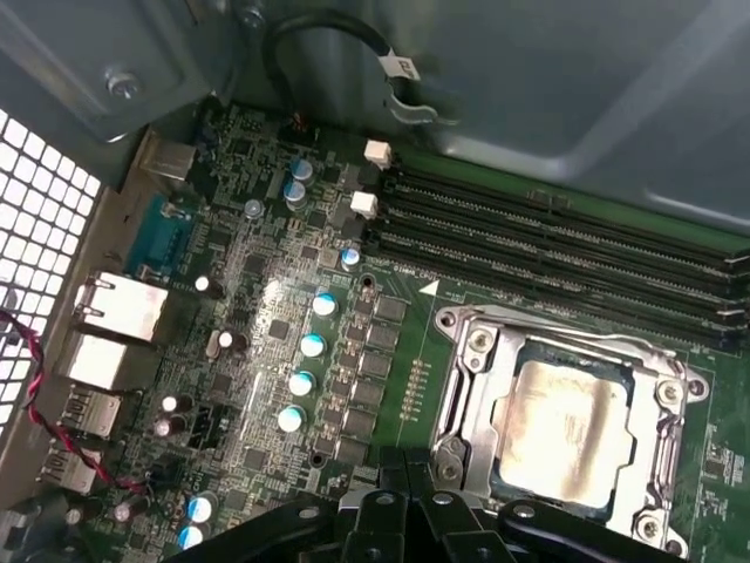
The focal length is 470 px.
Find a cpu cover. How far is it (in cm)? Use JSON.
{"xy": [476, 392], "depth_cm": 16.2}
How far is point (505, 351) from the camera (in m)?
0.165
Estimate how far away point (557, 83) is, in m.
0.136
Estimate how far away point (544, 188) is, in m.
0.181
